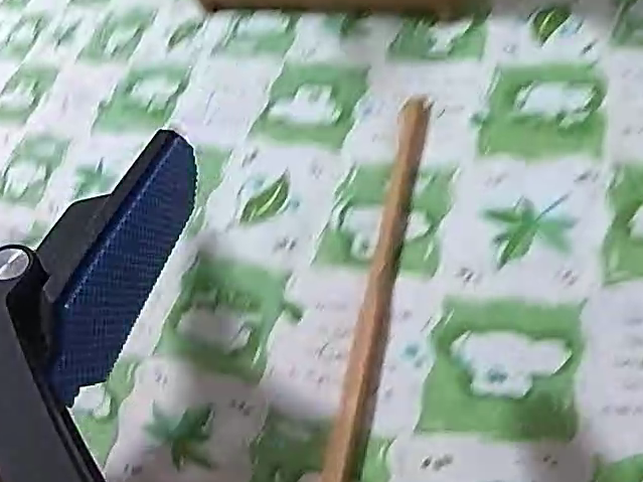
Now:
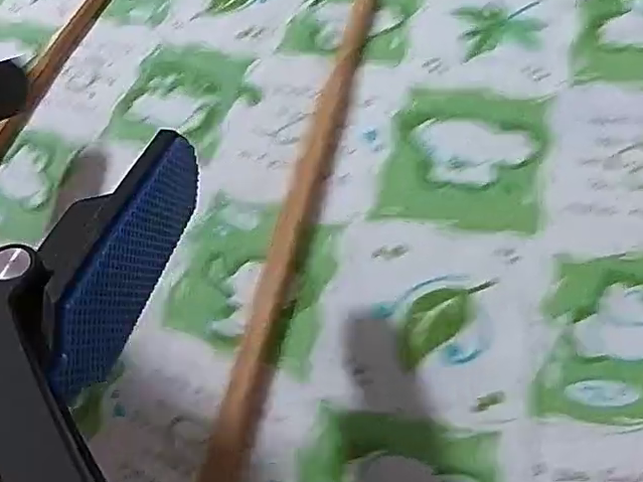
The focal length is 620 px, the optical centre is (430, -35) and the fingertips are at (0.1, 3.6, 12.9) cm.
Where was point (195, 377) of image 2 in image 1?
out of view
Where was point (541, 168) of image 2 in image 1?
[577, 374]
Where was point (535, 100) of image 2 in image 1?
[568, 305]
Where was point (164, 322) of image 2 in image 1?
out of view
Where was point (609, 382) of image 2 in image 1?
out of view
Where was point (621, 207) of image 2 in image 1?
out of view
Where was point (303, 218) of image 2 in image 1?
[355, 431]
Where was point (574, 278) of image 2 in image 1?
[610, 475]
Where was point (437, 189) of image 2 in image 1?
[478, 401]
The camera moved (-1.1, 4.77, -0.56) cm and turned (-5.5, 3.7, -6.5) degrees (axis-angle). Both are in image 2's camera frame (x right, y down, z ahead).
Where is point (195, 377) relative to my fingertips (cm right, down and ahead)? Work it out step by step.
In image 1: out of view, so can't triangulate
Estimated depth ≈ 11.9 cm
Right of the camera ≈ -5.8 cm
Down from the camera ≈ 10.1 cm
From the fingertips = (right, down, depth) - fingertips = (-5.8, 10.1, 11.9) - (0.1, 3.6, 12.9) = (-5.9, 6.5, -1.0) cm
Is that point where the fingertips would close? no
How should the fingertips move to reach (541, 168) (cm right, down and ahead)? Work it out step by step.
In image 1: (577, 374)
Lens distortion: too large to triangulate
Estimated depth ≈ 15.8 cm
Right of the camera ≈ 3.0 cm
Down from the camera ≈ 5.4 cm
From the fingertips = (right, down, depth) - fingertips = (3.0, 5.4, 15.8) - (0.1, 3.6, 12.9) = (2.9, 1.8, 2.9) cm
Is that point where the fingertips would close? no
